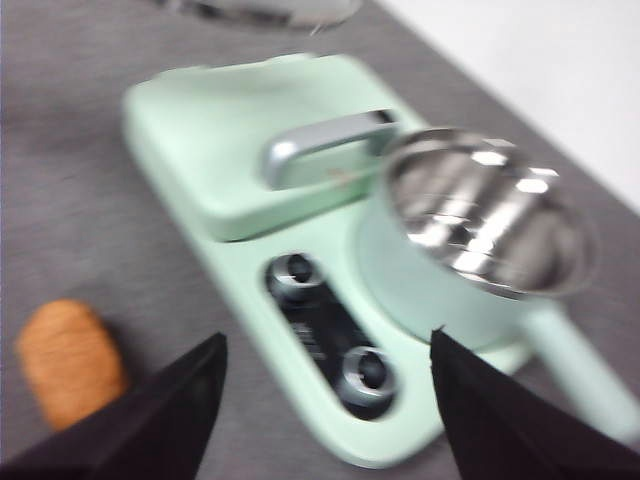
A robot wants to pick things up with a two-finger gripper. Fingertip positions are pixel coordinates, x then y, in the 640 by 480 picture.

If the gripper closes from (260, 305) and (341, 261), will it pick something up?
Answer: No

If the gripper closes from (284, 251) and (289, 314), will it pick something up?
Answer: Yes

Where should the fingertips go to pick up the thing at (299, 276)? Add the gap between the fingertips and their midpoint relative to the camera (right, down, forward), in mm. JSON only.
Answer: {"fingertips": [[291, 249], [297, 317]], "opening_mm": 58, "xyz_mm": [-25, 32, 331]}

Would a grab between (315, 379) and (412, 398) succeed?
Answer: Yes

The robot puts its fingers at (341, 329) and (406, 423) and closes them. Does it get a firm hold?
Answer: Yes

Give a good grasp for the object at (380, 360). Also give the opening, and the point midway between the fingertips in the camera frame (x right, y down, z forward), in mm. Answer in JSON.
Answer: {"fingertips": [[334, 347], [396, 412]], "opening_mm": 57, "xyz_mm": [24, 94, 301]}

